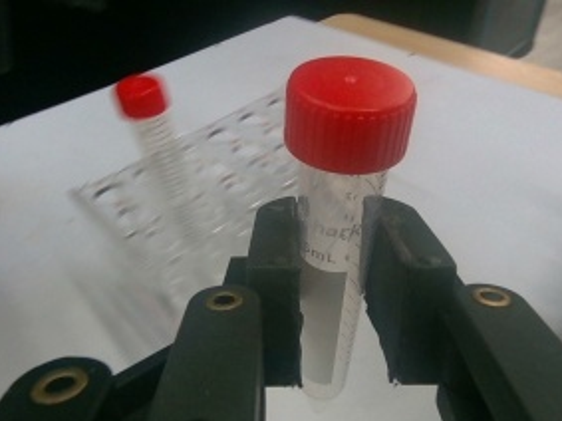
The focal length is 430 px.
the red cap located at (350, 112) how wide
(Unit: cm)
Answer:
2 centimetres
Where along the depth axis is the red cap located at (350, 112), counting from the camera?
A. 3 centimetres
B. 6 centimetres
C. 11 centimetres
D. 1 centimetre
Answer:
B.
